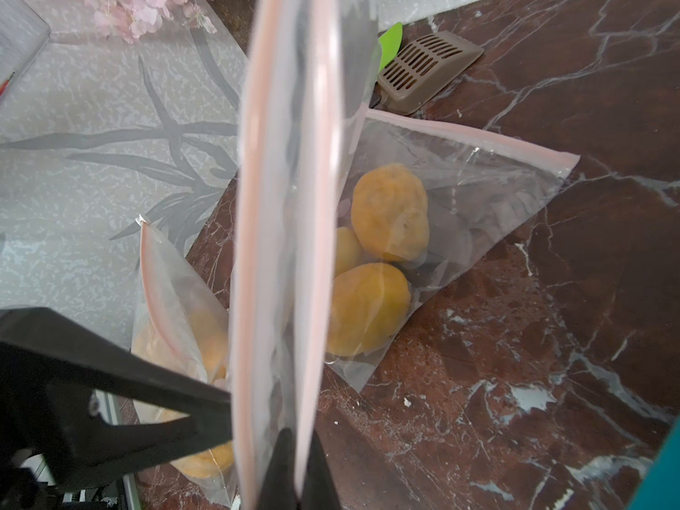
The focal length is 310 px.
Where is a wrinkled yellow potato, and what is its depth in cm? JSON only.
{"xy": [389, 200], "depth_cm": 25.7}
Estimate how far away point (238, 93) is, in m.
0.635
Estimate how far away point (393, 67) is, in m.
0.387
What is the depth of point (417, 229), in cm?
25.1
